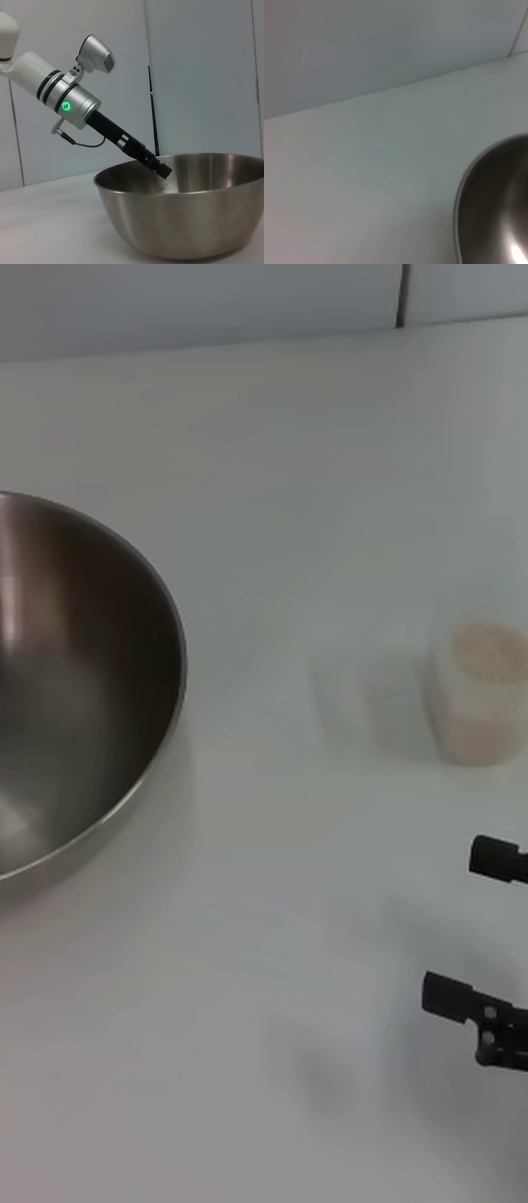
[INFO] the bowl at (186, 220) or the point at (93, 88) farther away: the point at (93, 88)
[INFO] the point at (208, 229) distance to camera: 13.1 inches
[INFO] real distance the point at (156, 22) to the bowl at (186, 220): 28.3 inches
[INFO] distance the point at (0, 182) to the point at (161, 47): 21.5 inches
